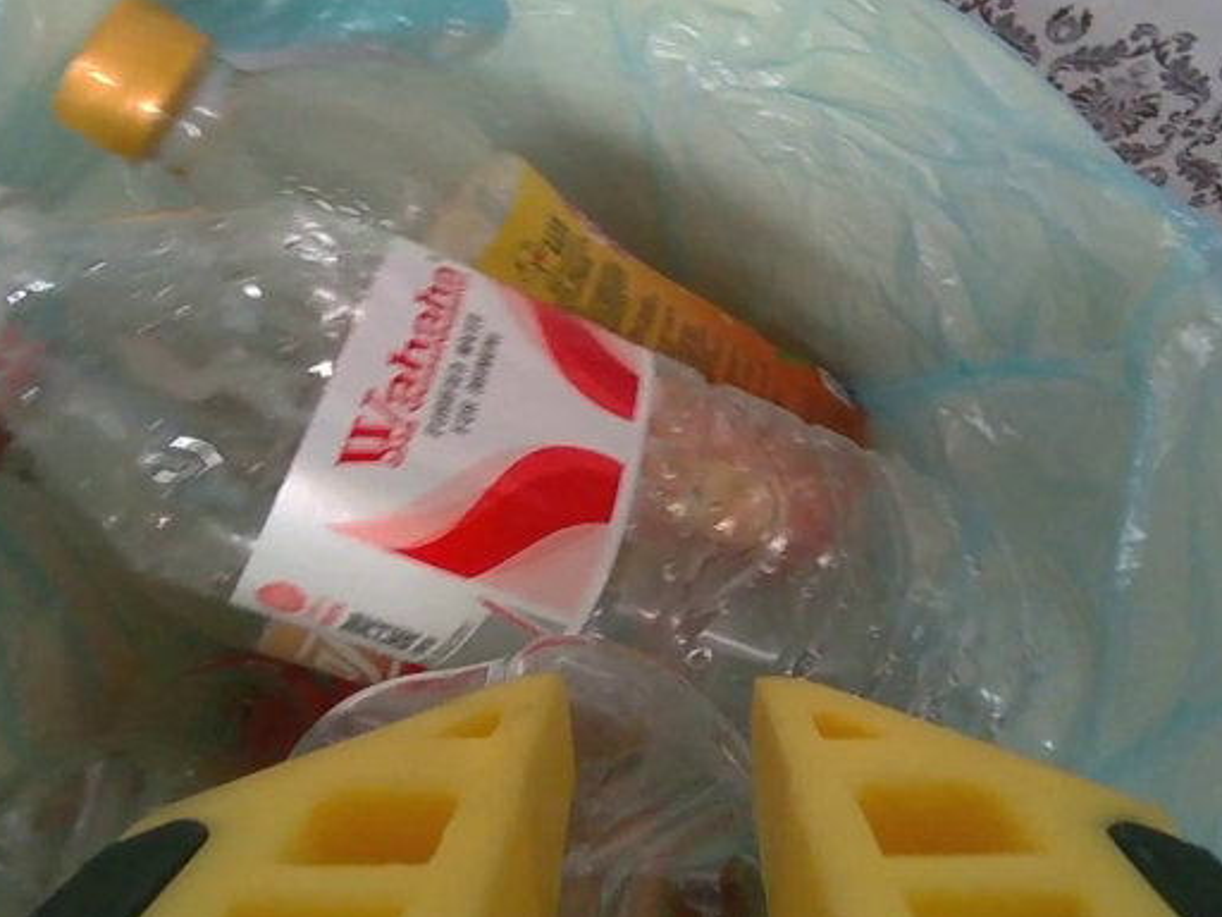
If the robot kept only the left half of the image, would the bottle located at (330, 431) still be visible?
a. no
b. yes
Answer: b
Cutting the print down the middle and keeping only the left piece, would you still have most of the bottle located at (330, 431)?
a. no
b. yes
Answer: b
